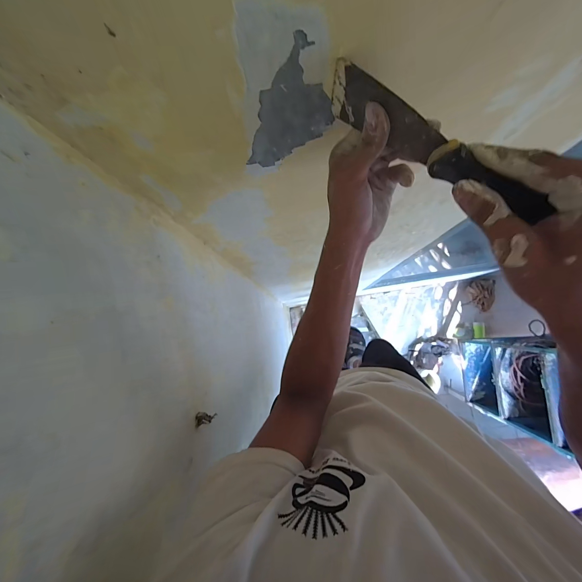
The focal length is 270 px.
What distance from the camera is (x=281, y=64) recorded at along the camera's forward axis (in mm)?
181

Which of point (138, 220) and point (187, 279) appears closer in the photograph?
point (138, 220)

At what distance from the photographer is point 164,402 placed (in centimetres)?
28.5

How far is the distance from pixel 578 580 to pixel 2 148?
44.8 cm

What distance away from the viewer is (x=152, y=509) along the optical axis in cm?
24.0

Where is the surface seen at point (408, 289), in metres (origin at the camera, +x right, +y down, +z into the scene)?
(0.932, -0.011, 2.152)

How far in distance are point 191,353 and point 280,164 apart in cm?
26.1

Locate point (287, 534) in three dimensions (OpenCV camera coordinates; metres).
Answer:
(-0.002, 0.168, 0.187)

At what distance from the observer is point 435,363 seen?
202.6cm

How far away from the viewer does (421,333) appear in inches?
82.05

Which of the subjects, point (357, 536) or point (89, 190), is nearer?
point (357, 536)

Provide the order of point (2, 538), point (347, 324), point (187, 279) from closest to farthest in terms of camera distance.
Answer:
point (2, 538) < point (347, 324) < point (187, 279)

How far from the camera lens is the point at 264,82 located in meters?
0.192

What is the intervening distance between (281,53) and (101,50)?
0.105m

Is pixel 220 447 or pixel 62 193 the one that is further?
pixel 220 447

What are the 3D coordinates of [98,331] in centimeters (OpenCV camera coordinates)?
(-14.8, 3.1, 20.8)

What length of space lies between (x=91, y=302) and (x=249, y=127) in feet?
0.624

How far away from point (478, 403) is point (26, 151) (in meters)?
2.124

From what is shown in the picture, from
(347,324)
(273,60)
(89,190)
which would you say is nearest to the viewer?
(273,60)

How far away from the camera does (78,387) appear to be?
18.7cm

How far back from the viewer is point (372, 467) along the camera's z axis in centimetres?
25.2

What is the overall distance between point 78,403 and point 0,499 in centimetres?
5.6

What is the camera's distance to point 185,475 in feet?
1.001
